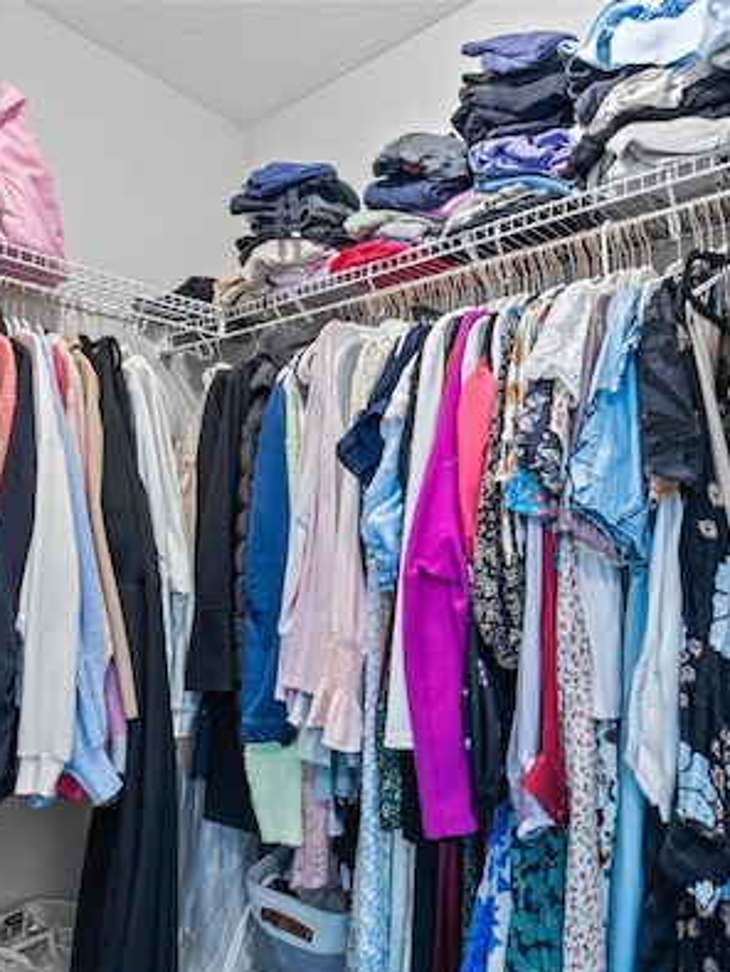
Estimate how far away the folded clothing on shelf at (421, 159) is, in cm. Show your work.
Edges: (372, 163), (468, 165)
True size ~ 20.8 cm
Size in the image = sqrt((468 - 372)**2 + (165 - 163)**2) = 96 px
Focal length ~ 760 px
Distance = focal length * true size / size in the image = 760 * 20.8 / 96 = 164.7 cm
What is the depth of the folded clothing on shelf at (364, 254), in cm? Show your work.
Edges: (327, 268), (410, 244)
True size ~ 18.9 cm
Size in the image = sqrt((410 - 327)**2 + (268 - 244)**2) = 86 px
Distance = focal length * true size / size in the image = 760 * 18.9 / 86 = 167.0 cm
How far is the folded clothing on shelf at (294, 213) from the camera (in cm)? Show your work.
Edges: (229, 206), (360, 206)
True size ~ 31.3 cm
Size in the image = 360 - 229 = 131 px
Distance = focal length * true size / size in the image = 760 * 31.3 / 131 = 181.6 cm
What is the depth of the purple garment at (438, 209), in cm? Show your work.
Edges: (414, 216), (469, 191)
True size ~ 12.8 cm
Size in the image = sqrt((469 - 414)**2 + (216 - 191)**2) = 60 px
Distance = focal length * true size / size in the image = 760 * 12.8 / 60 = 162.1 cm
